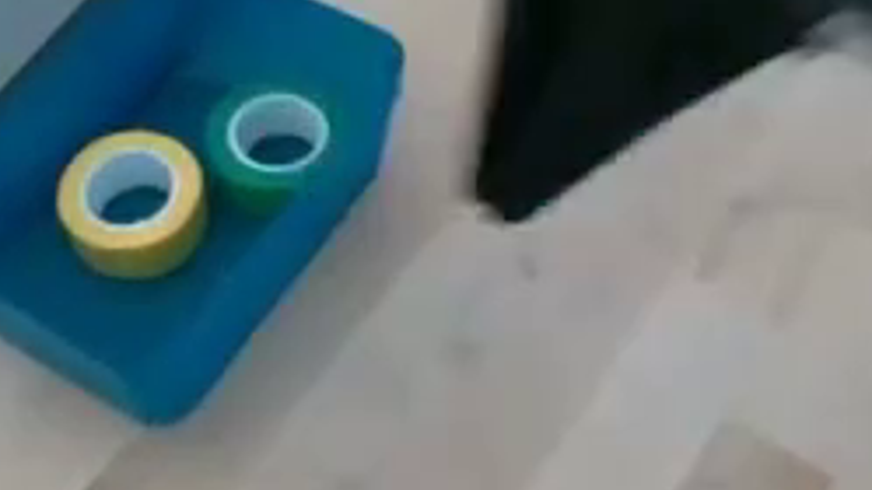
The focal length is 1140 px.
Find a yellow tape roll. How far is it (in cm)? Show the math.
Pixel: (134, 166)
Edges: (57, 204), (204, 204)
Size in the image = 204 - 57 = 147 px
Real size ≈ 6.3 cm
Depth = focal length * real size / size in the image = 1140 * 6.3 / 147 = 48.9 cm
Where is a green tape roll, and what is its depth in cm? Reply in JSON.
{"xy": [260, 152], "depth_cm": 50.9}
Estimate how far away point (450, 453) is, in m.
0.45
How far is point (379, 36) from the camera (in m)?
0.47
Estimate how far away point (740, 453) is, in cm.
43.8
